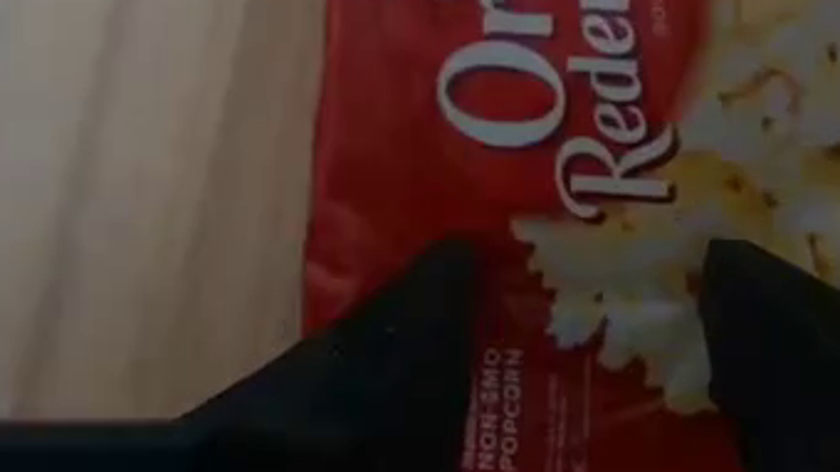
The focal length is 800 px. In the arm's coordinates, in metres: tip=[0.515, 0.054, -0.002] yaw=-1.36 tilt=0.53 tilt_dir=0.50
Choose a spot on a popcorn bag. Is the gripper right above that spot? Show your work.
Popcorn bag: pixel (707, 58)
Spot straight below the gripper: (603, 278)
Error right in the picture ≈ 0.014 m
Error up in the picture ≈ 0.029 m
Picture right, in the arm's axes = (cos(yaw), sin(yaw)) = (cos(-1.36), sin(-1.36)) = (0.209, -0.978)
Picture up, in the arm's axes = (-sin(yaw), cos(yaw)) = (0.978, 0.209)
Move = error right · picture right + error up · picture up = 0.014 · (0.209, -0.978) + 0.029 · (0.978, 0.209) = (0.031, -0.008) m
New position = tip + move = (0.515, 0.054) + (0.031, -0.008) = (0.546, 0.046) m
Length of the move = √(0.031² + (-0.008)²) = 0.032 m
Lined up (within 0.02 m)? 0.032 ≥ 0.02, so no
